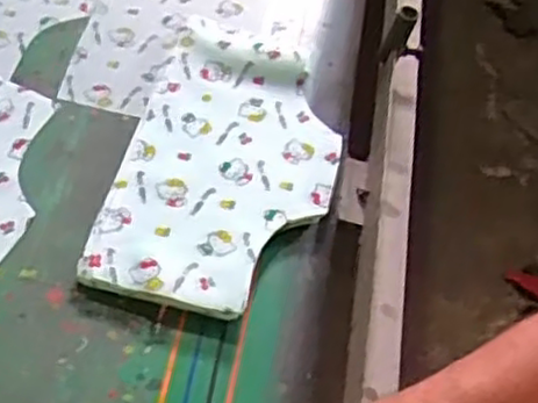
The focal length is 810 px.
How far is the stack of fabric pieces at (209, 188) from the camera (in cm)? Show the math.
Opposite edges: (280, 46), (171, 307)
Physical size ≈ 24.3 cm
Size in the image = √((280 − 171)² + (307 − 46)²) = 283 px
Distance = focal length × physical size ÷ size in the image = 810 × 24.3 ÷ 283 = 69.6 cm
